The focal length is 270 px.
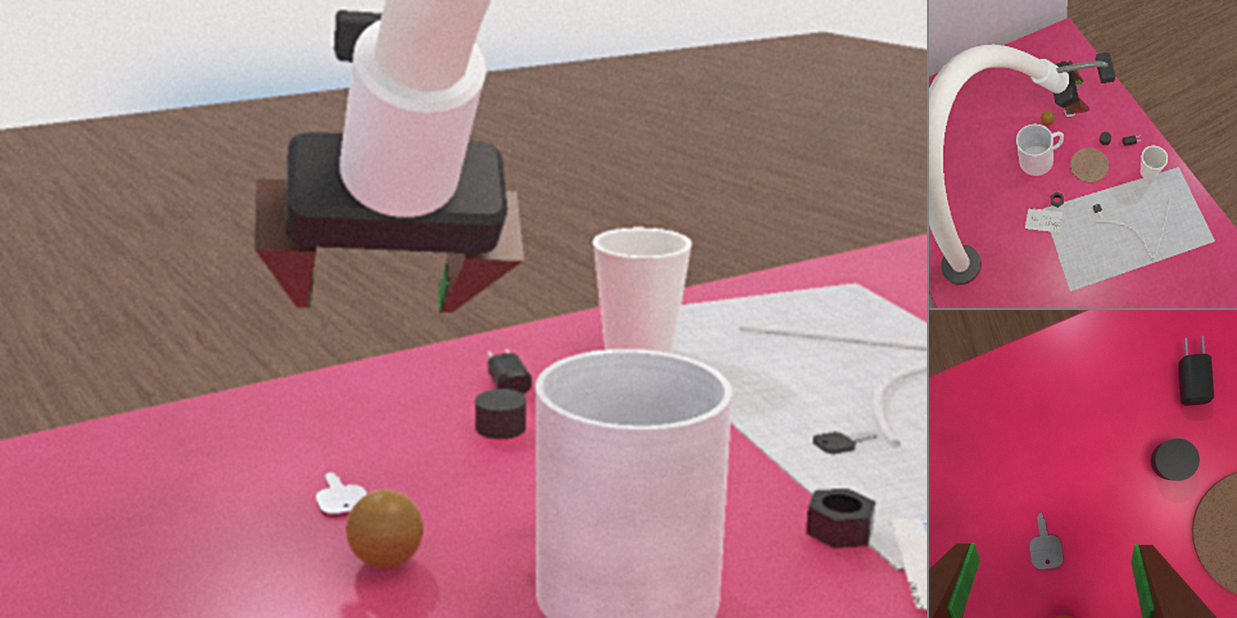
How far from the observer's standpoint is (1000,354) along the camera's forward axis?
24.0 centimetres

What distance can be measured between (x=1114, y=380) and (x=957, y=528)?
0.624 ft

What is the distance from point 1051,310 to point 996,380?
83.8cm

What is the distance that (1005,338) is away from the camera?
3.107ft

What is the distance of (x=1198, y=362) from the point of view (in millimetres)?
212

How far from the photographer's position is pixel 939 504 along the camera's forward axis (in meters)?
0.24

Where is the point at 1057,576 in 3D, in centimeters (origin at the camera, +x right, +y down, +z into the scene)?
(-2.2, 9.7, 23.1)

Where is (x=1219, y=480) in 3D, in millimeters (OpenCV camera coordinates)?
(110, 14, 224)

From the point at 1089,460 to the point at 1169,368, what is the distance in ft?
0.34

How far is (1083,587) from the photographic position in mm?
229

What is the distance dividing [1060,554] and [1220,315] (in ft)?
0.79

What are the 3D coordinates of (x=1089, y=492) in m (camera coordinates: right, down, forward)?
(0.006, 0.025, 0.231)

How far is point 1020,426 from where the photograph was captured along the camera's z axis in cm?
23.7

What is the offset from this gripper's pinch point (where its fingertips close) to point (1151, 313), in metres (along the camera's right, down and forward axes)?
(0.071, -0.169, 0.109)

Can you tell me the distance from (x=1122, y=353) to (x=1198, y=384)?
6.8 centimetres

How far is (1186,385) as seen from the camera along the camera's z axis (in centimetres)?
21.4

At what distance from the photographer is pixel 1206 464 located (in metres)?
0.23

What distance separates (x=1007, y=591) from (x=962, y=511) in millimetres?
81

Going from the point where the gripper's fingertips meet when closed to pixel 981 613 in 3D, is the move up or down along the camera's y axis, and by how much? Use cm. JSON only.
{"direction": "down", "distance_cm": 9.2}

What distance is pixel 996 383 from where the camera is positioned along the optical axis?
0.24 metres
